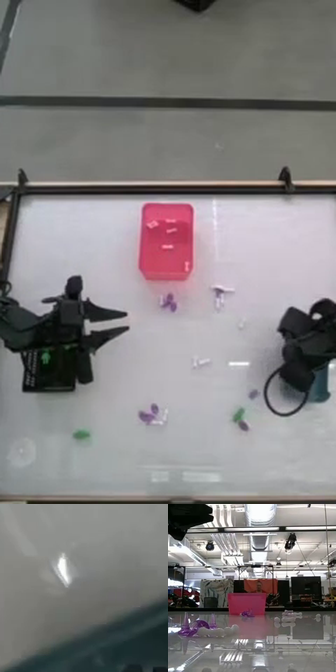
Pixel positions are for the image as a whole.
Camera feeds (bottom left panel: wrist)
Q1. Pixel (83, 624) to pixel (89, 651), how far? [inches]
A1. 0.6

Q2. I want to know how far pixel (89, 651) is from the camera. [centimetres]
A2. 18.7

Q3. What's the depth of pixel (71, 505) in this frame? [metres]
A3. 0.188

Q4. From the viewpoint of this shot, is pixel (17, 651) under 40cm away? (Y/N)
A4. Y

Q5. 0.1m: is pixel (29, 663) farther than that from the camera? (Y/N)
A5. Y

